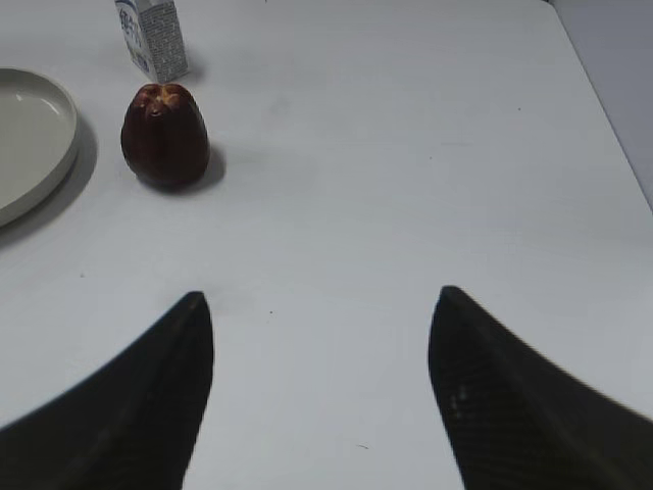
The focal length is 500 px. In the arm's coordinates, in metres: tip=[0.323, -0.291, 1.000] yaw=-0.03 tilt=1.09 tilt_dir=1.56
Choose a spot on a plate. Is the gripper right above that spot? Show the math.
Plate: at (37, 107)
Where the gripper would land: (332, 486)
Offset right in the image: about -0.250 m
Offset up in the image: about 0.305 m
Image right, in the arm's axes = (cos(yaw), sin(yaw)) = (cos(-0.03), sin(-0.03)) = (1.000, -0.030)
Image up, in the arm's axes = (-sin(yaw), cos(yaw)) = (0.030, 1.000)
Move = offset right * image right + offset up * image up = -0.250 * (1.000, -0.030) + 0.305 * (0.030, 1.000) = (-0.241, 0.312) m
Goal = tip + move = (0.323, -0.291) + (-0.241, 0.312) = (0.082, 0.021) m
Distance to move = sqrt((-0.241)^2 + 0.312^2) = 0.394 m
Lined up (within 0.02 m)? 0.394 >= 0.02, so no
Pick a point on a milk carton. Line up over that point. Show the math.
Milk carton: at (148, 20)
Where the gripper would land: (332, 486)
Offset right in the image: about -0.151 m
Offset up in the image: about 0.364 m
Image right, in the arm's axes = (cos(yaw), sin(yaw)) = (cos(-0.03), sin(-0.03)) = (1.000, -0.030)
Image up, in the arm's axes = (-sin(yaw), cos(yaw)) = (0.030, 1.000)
Move = offset right * image right + offset up * image up = -0.151 * (1.000, -0.030) + 0.364 * (0.030, 1.000) = (-0.140, 0.369) m
Goal = tip + move = (0.323, -0.291) + (-0.140, 0.369) = (0.183, 0.078) m
Distance to move = sqrt((-0.140)^2 + 0.369^2) = 0.395 m
Lined up to begin with (within 0.02 m)? 0.395 >= 0.02, so no
